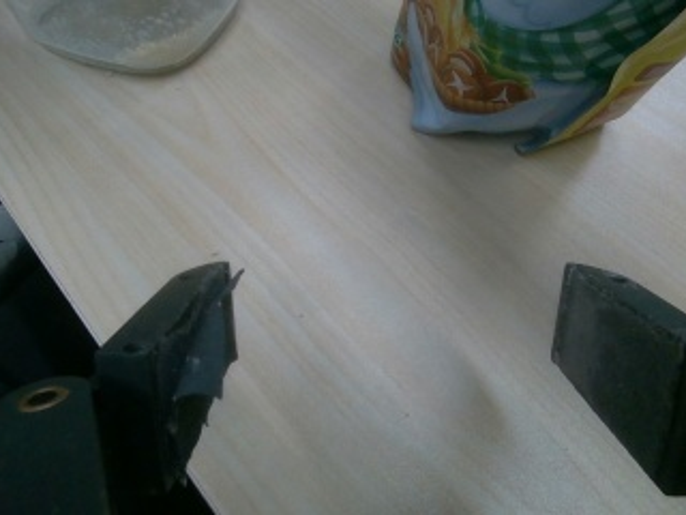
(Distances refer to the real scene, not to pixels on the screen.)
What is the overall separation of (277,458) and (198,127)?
0.361 ft

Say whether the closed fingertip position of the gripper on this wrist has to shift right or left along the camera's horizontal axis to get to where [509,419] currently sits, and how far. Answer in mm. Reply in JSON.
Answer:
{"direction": "right", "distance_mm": 33}

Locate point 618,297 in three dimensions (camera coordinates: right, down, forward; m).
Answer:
(0.048, 0.007, 0.079)

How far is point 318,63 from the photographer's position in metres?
0.18

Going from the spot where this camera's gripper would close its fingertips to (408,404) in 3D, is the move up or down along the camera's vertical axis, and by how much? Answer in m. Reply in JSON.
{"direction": "down", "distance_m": 0.030}

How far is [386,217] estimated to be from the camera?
14.7 cm

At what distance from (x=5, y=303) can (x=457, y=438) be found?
0.22 m

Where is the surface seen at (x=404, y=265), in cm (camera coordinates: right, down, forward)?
(1.8, 0.2, 14.0)

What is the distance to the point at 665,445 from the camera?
68 millimetres

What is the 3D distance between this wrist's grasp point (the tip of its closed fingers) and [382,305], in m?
0.02

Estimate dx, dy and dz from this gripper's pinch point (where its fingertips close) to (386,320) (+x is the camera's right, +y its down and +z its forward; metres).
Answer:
(0.002, 0.009, 0.019)

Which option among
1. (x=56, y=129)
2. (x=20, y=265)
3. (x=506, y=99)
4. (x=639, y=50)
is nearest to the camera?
(x=639, y=50)

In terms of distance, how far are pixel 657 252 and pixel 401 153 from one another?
0.288 feet

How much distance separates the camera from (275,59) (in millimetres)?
177

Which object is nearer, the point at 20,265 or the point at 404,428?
the point at 404,428

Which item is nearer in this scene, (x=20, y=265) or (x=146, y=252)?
(x=146, y=252)

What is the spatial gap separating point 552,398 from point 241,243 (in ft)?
0.32

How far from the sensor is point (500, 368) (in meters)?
0.13

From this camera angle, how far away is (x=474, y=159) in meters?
0.16

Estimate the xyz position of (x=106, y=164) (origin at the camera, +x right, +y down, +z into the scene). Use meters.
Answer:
(-0.077, -0.030, 0.152)

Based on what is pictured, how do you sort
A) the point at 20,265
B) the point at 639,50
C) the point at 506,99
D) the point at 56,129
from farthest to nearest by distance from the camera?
the point at 20,265 > the point at 56,129 > the point at 506,99 > the point at 639,50

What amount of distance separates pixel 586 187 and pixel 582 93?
0.04m

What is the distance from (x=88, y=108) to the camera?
0.16m

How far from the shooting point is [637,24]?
102 millimetres

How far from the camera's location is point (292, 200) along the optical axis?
14.8 centimetres

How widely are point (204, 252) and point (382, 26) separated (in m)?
0.12

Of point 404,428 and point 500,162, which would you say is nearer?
point 404,428
